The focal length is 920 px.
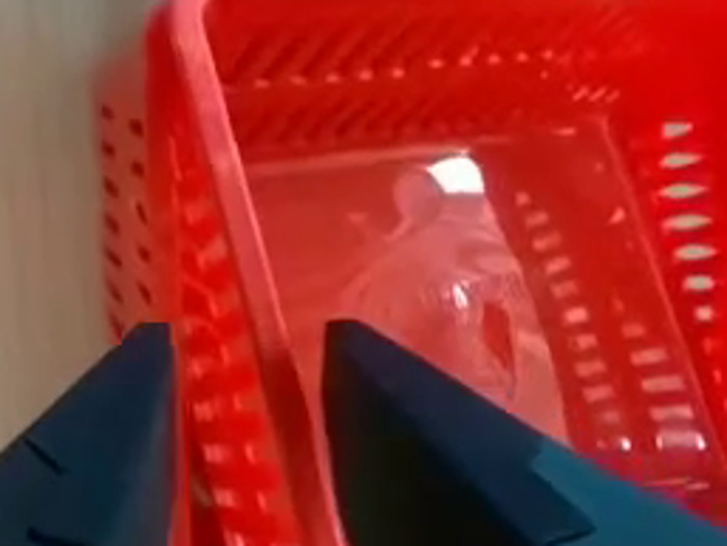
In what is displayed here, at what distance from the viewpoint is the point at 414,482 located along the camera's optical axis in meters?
0.08

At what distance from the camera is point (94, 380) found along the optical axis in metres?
0.09

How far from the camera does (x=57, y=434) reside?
2.85 inches

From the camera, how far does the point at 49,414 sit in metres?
0.08

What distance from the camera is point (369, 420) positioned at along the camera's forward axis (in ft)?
0.30

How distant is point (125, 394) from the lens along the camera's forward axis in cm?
8.1

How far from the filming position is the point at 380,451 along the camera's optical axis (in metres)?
0.09

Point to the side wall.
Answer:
(233,264)

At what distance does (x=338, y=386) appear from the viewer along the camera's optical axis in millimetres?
102

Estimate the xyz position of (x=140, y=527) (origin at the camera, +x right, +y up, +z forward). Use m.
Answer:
(-0.017, -0.019, 0.069)

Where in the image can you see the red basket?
(561, 250)
